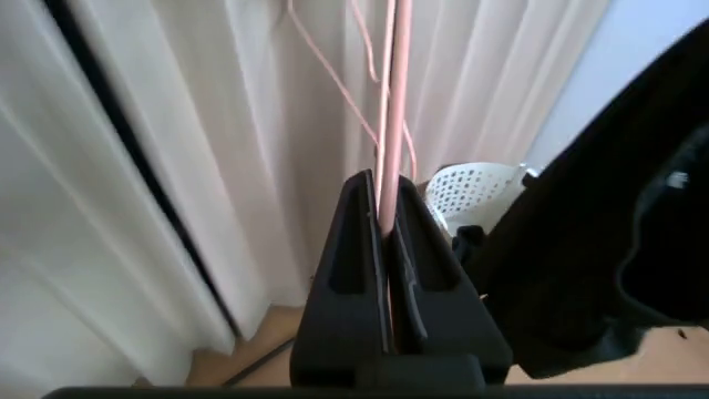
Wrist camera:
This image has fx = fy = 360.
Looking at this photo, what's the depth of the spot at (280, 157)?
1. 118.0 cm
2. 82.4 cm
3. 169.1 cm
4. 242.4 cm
2.
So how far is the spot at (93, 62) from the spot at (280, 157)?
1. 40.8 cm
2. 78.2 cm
1.
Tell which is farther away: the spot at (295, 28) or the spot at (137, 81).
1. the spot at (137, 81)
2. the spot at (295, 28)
2.
